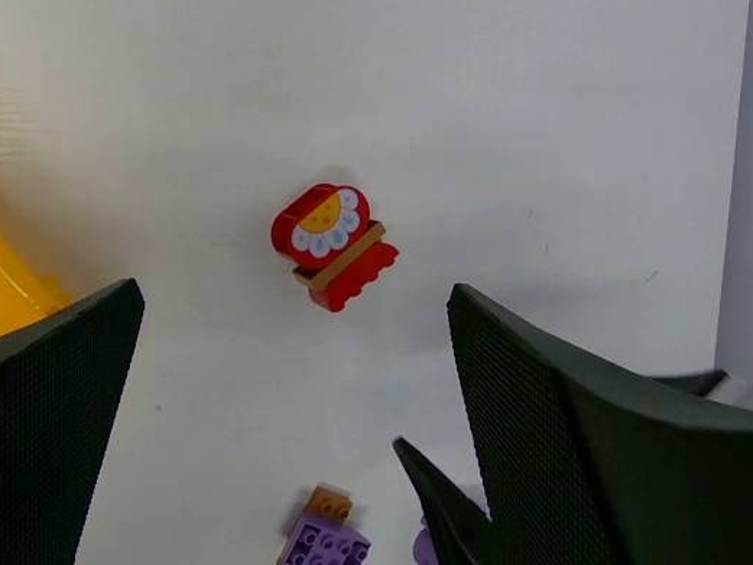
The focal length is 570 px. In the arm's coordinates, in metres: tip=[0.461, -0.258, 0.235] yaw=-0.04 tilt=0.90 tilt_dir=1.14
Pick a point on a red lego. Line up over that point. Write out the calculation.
Red lego: at (327, 233)
Where the gripper would land: (152, 227)
Error right in the image ~ 0.103 m
Error up in the image ~ -0.004 m
Image right, in the arm's axes = (cos(yaw), sin(yaw)) = (cos(-0.04), sin(-0.04)) = (0.999, -0.040)
Image up, in the arm's axes = (-sin(yaw), cos(yaw)) = (0.040, 0.999)
Move = error right * image right + error up * image up = 0.103 * (0.999, -0.040) + (-0.004) * (0.040, 0.999) = (0.103, -0.008) m
New position = tip + move = (0.461, -0.258) + (0.103, -0.008) = (0.564, -0.266) m
Length of the move = sqrt(0.103**2 + (-0.008)**2) = 0.103 m
Lined up already (within 0.02 m)? 0.103 >= 0.02, so no
